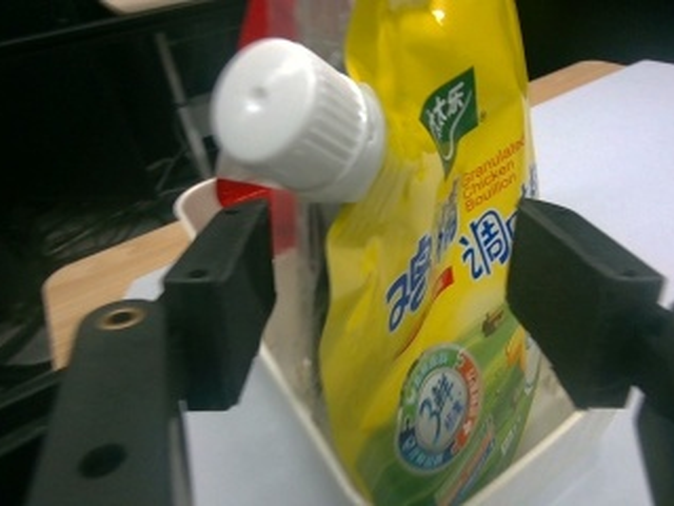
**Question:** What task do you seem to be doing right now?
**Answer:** Grasping or placing a seasoning pouch

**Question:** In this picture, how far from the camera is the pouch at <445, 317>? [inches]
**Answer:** 5.7 inches

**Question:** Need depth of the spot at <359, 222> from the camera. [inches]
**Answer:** 4.7 inches

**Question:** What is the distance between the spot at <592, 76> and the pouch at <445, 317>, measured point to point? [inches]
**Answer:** 25.6 inches

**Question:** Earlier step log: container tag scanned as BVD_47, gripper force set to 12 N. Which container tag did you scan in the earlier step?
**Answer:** The container tag I scanned was BVD_47.

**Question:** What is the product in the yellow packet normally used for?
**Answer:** Seasoning food

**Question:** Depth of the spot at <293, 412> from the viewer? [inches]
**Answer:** 10.3 inches

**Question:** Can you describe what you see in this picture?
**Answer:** A black two-jaw gripper is positioned around a yellow pouch of granulated chicken bouillon with a white screw cap, which stands in a white container on a table.

